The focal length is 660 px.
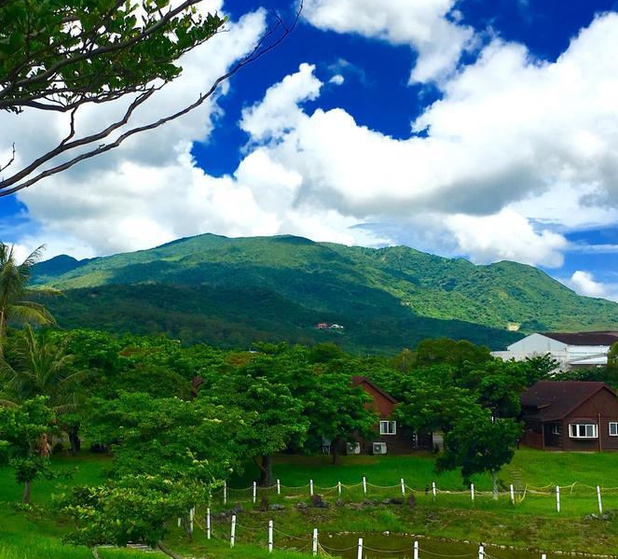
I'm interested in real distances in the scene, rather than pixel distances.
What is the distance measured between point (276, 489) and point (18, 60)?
36433 millimetres

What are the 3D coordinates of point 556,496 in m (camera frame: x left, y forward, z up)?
(-14.32, 37.97, -12.49)

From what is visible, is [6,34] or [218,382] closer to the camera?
[6,34]

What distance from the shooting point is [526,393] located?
63.3 meters

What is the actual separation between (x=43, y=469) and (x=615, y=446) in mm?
47906

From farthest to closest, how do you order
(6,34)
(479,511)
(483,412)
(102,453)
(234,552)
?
(102,453) → (483,412) → (479,511) → (234,552) → (6,34)

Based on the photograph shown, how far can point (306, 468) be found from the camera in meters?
47.0

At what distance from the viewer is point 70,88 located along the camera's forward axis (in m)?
8.47

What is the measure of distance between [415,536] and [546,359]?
142ft

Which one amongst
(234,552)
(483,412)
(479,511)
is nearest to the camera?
(234,552)

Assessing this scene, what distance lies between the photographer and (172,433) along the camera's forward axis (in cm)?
2809

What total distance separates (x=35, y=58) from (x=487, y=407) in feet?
172

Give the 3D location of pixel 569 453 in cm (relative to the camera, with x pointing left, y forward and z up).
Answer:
(-2149, 5373, -1423)

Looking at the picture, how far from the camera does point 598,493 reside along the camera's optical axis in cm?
3489

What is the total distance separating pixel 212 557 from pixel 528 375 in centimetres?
4537

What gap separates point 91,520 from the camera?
15901 mm

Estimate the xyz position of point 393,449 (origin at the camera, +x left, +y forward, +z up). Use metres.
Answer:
(-7.04, 54.45, -13.93)

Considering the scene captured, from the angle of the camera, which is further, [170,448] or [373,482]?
[373,482]

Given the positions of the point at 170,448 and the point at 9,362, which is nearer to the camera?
the point at 170,448

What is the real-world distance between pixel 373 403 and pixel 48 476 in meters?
31.4

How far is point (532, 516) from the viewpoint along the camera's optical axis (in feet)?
108

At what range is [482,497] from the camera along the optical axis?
38190mm

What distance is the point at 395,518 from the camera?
108ft
